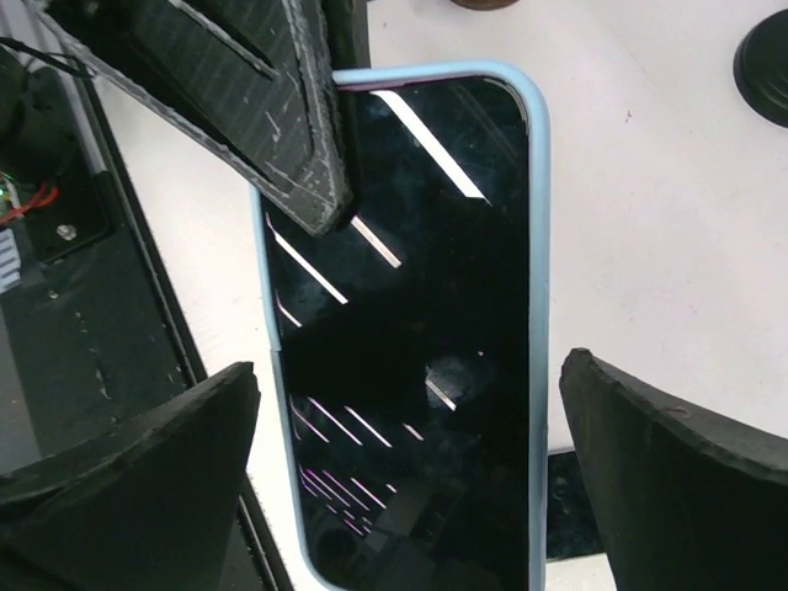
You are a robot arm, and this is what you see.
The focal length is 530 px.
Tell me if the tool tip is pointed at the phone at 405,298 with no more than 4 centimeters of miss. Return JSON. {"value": true}
